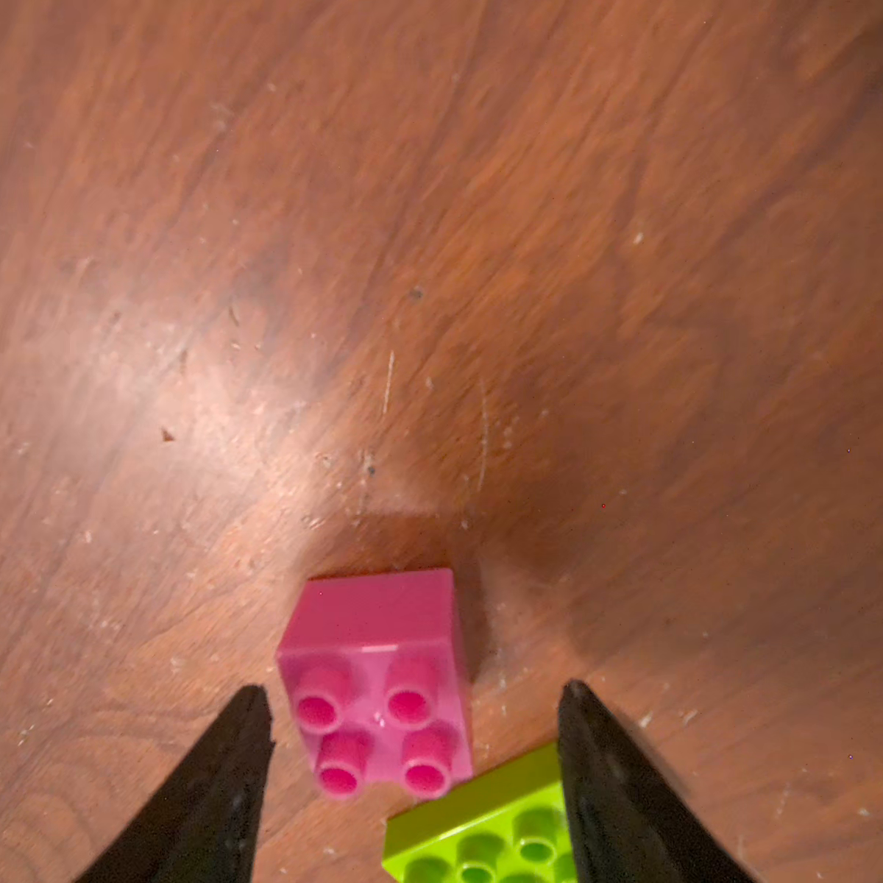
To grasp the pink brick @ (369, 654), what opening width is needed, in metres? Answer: approximately 0.030 metres
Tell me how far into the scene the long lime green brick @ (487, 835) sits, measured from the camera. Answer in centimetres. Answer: approximately 11.3 centimetres
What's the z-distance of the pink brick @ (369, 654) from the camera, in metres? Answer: approximately 0.083 metres
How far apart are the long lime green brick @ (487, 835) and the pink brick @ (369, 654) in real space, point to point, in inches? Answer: approximately 2.5 inches
